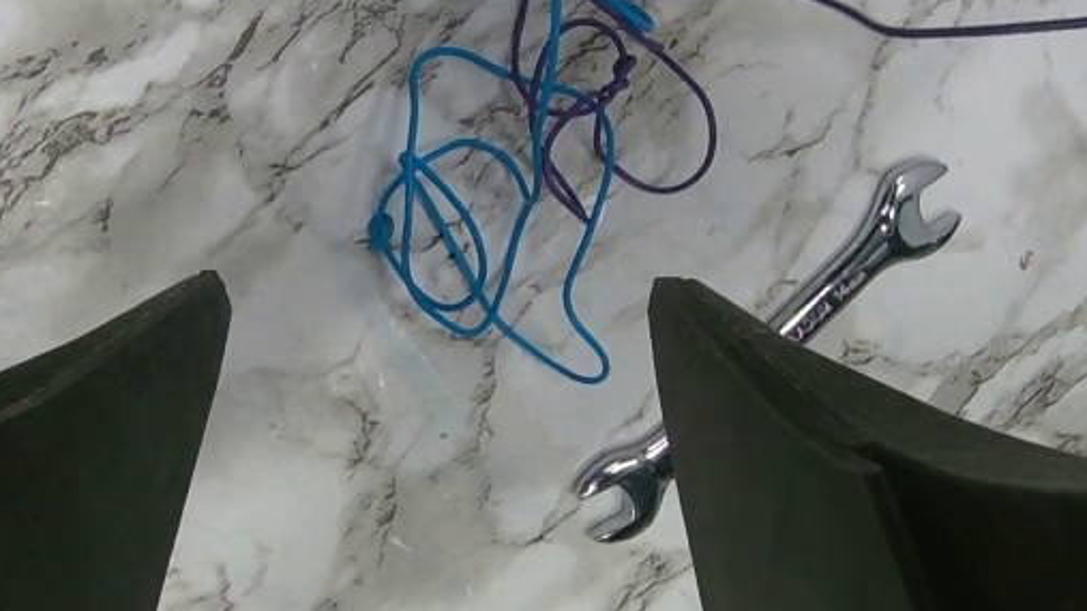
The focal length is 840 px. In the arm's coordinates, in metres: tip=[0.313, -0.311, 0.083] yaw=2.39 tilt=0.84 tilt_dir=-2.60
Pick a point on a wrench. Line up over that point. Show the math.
Wrench: pixel (895, 232)
Spot straight below the gripper: (383, 253)
Offset right in the picture ≈ 0.154 m
Offset up in the picture ≈ -0.001 m
Picture right, in the arm's axes = (cos(yaw), sin(yaw)) = (cos(2.39), sin(2.39)) = (-0.731, 0.683)
Picture up, in the arm's axes = (-sin(yaw), cos(yaw)) = (-0.683, -0.731)
Move = offset right × picture right + offset up × picture up = 0.154 × (-0.731, 0.683) + (-0.001) × (-0.683, -0.731) = (-0.112, 0.106) m
Goal = tip + move = (0.313, -0.311) + (-0.112, 0.106) = (0.201, -0.205) m
Length of the move = √((-0.112)² + 0.106²) = 0.154 m
Lined up to begin with (within 0.02 m)? 0.154 ≥ 0.02, so no
